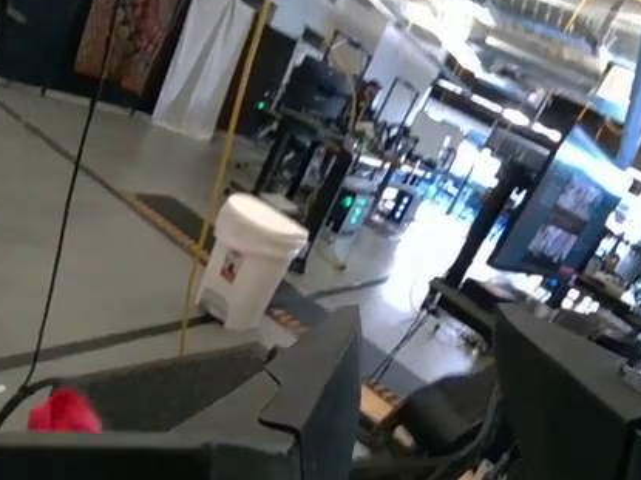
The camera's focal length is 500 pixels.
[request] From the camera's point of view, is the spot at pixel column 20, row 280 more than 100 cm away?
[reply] yes
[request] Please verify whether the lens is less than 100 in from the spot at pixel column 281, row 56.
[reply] no
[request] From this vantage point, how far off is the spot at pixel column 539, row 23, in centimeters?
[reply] 429.3 cm
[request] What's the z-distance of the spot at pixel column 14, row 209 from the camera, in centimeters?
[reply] 291.8 cm
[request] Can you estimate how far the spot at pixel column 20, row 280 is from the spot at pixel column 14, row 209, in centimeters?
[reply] 74.1 cm
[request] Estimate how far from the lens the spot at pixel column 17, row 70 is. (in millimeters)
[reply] 4745 mm
